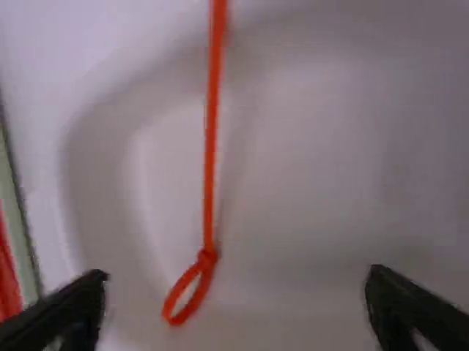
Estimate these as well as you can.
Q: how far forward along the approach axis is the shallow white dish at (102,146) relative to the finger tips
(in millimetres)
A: 80 millimetres.
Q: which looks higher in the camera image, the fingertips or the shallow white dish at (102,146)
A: The shallow white dish at (102,146).
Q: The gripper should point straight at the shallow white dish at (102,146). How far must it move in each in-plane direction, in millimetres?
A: 74 millimetres to the left and 20 millimetres up.
